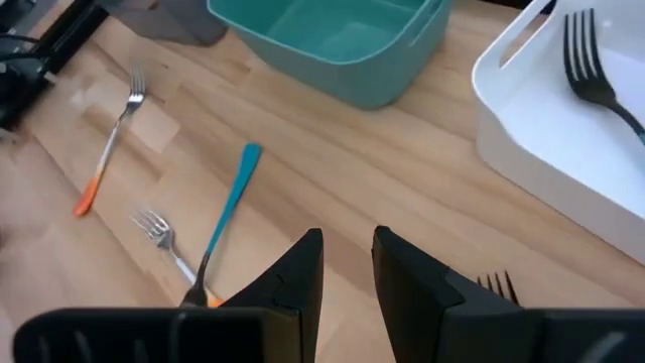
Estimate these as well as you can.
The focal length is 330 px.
the white bin seen at column 524, row 120 horizontal offset from tool tip	right: 14.1 centimeters
the dark-looking fork seen at column 595, row 75 L/R of the jaws	right
Cam view up-or-down from the tool axis for the dark-looking fork seen at column 595, row 75	up
